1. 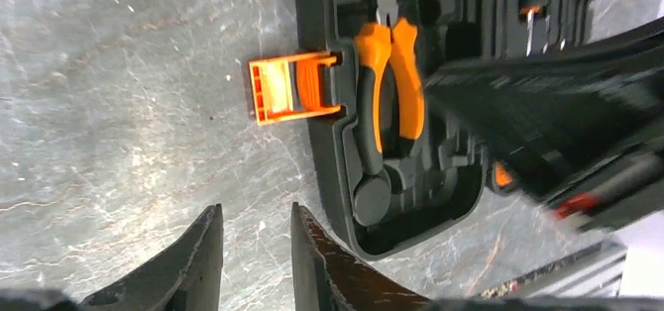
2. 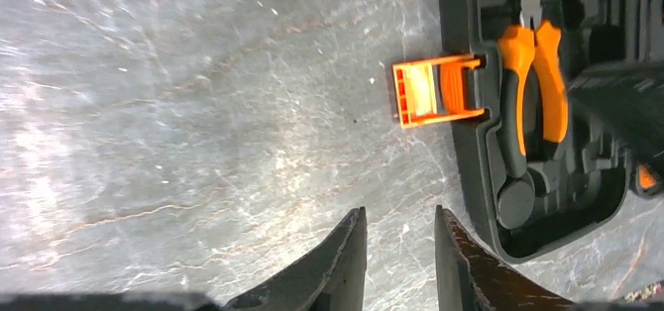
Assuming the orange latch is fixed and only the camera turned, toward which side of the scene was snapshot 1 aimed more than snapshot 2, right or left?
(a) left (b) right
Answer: (b)
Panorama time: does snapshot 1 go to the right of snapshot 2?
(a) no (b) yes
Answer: (b)
